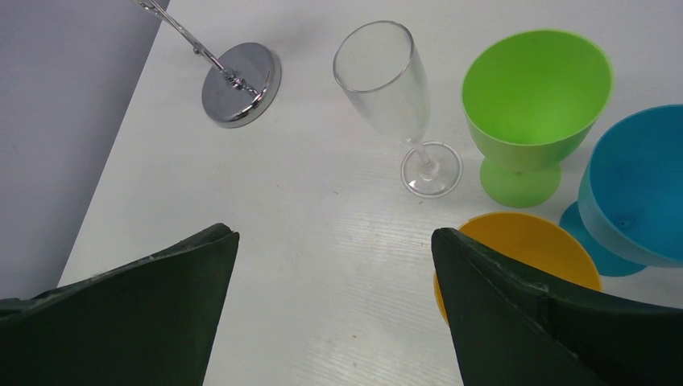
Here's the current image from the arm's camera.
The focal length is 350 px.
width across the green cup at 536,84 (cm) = 8.3
